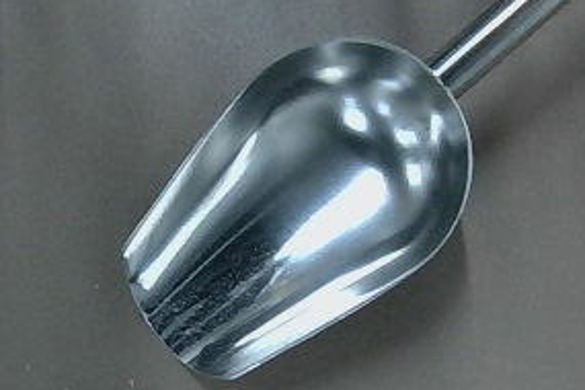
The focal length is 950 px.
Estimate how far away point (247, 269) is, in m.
0.366
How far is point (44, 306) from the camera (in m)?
0.396
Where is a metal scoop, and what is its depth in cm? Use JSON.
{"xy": [325, 183], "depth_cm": 36.5}
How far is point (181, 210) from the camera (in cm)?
36.9
